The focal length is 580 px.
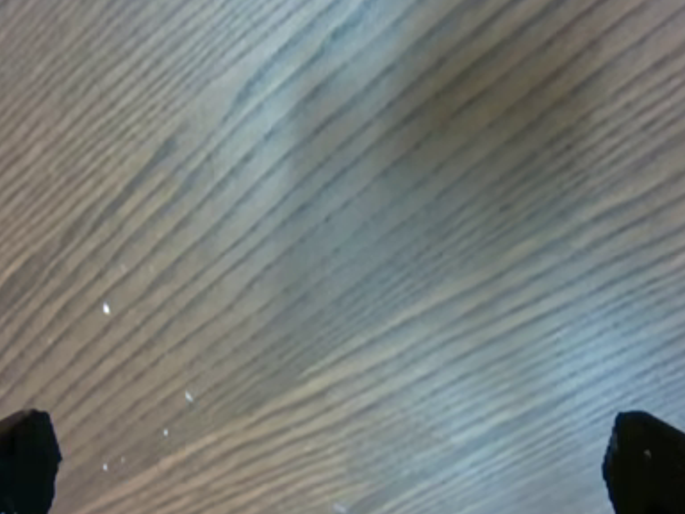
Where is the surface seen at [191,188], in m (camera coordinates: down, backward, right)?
(-0.029, -0.243, -0.064)

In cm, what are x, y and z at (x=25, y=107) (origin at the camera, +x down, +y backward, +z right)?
(-6.3, -23.8, -13.4)

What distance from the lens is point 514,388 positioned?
0.861ft

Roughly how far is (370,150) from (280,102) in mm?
40

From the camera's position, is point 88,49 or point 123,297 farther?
point 123,297

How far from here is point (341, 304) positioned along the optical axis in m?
0.256

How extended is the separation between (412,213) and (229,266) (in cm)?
8.4

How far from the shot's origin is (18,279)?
0.883 ft

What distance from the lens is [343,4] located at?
8.27 inches

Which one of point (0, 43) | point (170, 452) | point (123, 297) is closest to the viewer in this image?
point (0, 43)

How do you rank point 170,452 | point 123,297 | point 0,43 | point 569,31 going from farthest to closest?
point 170,452, point 123,297, point 0,43, point 569,31

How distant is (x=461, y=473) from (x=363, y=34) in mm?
205

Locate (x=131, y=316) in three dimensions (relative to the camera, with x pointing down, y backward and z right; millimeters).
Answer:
(28, -270, -99)

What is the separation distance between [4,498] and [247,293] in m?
0.178

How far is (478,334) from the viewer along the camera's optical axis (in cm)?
25.4

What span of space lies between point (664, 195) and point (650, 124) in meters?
0.029

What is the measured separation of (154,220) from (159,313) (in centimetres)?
4.6

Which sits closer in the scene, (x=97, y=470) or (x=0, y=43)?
(x=0, y=43)

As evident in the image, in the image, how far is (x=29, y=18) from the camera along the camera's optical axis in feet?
0.733

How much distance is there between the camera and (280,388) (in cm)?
27.6

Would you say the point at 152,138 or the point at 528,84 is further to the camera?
the point at 152,138

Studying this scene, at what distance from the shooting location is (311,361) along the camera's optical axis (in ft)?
0.881

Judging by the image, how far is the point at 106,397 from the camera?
0.950 ft
